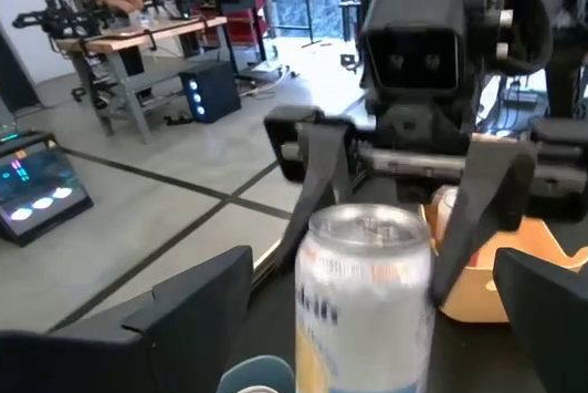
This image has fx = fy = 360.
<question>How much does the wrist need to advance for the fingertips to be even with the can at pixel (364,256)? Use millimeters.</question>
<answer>That'd be 17 millimeters.</answer>
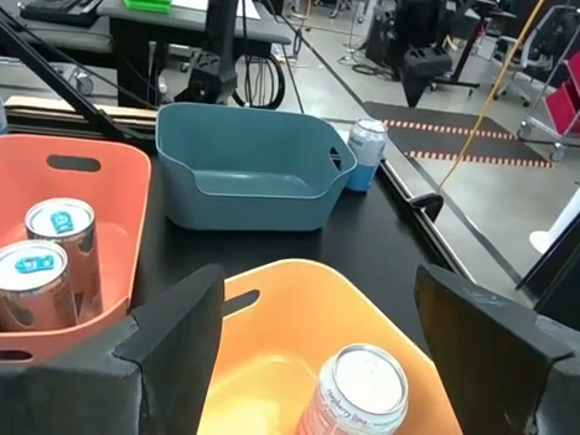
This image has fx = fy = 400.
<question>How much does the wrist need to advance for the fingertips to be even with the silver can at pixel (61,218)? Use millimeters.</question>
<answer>That'd be 218 millimeters.</answer>
